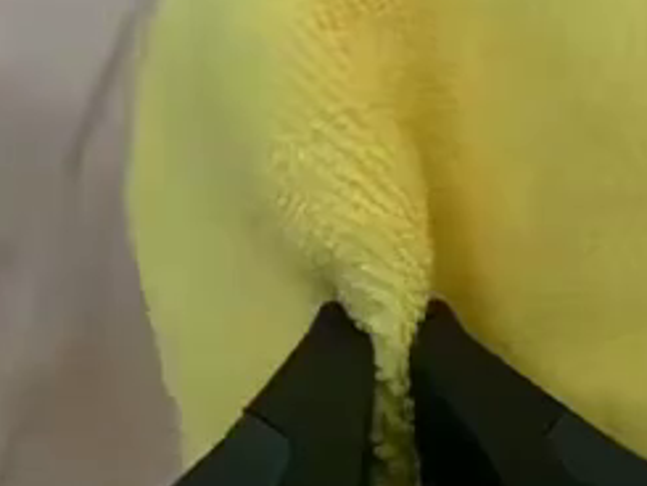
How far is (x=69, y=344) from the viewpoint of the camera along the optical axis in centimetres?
20.8

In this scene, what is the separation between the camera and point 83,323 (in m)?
0.211

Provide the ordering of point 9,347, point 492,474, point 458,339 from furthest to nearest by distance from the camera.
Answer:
point 9,347 → point 458,339 → point 492,474

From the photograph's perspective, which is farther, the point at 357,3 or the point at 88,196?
the point at 88,196

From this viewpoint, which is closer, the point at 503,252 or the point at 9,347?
the point at 503,252

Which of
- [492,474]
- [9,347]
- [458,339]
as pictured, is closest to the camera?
[492,474]

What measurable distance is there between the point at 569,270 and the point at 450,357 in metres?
0.025

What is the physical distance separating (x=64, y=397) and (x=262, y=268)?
0.387ft

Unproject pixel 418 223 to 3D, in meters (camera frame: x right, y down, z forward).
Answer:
(0.011, -0.002, 0.098)

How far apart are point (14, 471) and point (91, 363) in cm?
3.0

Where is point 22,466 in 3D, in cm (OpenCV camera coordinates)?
(-6.8, 5.0, 19.4)

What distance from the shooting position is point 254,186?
10.1 cm

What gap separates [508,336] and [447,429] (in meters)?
0.028

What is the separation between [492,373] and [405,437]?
0.041 ft

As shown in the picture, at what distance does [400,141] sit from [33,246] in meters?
0.140

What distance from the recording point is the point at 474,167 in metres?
0.104

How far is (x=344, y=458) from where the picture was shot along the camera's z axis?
0.220ft

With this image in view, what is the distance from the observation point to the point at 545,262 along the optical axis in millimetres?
103

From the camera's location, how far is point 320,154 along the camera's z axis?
98 millimetres

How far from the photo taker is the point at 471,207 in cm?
10.4

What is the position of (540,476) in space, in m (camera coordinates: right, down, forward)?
(0.016, 0.017, 0.064)

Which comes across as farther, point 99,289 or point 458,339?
point 99,289

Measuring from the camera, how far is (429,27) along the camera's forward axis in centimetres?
10.6
